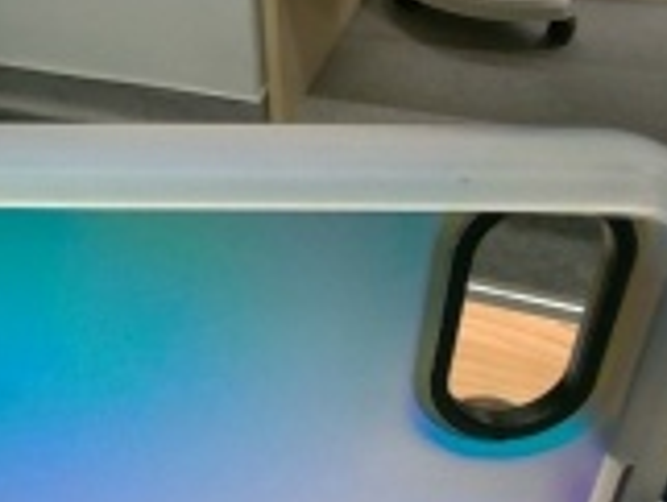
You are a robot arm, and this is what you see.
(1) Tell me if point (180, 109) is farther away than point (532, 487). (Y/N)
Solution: Y
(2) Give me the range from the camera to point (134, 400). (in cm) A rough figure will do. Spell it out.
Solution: eight centimetres
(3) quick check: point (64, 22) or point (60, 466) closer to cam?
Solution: point (60, 466)
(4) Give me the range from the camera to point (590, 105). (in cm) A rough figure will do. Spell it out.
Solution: one hundred seventy-three centimetres
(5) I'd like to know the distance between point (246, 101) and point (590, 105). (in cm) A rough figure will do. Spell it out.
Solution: sixty-three centimetres
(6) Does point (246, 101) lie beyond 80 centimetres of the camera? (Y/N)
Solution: Y
